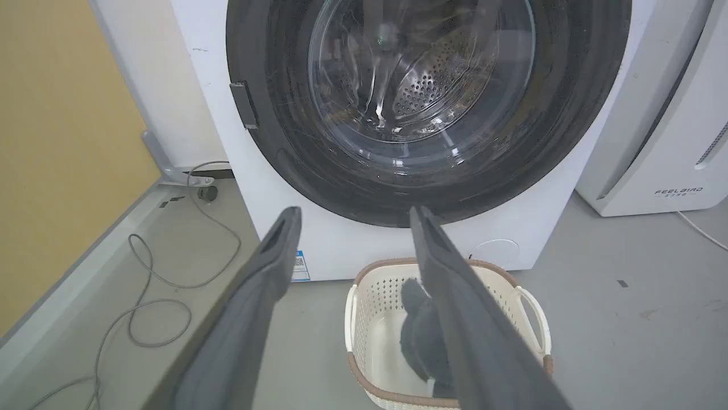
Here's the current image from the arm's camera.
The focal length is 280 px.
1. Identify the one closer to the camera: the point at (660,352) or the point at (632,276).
The point at (660,352).
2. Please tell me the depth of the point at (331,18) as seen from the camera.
Approximately 35.4 centimeters.
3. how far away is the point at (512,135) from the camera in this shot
Approximately 41.8 centimeters.
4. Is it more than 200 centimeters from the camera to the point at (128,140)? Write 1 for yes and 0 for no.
0
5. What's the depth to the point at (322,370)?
Approximately 54.2 centimeters.
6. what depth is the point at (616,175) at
Approximately 73.3 centimeters.
